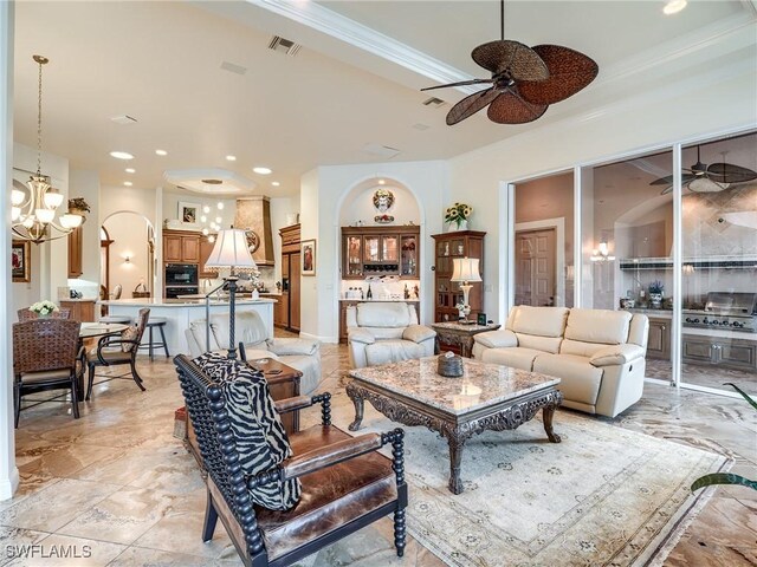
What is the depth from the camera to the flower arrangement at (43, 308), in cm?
367.0
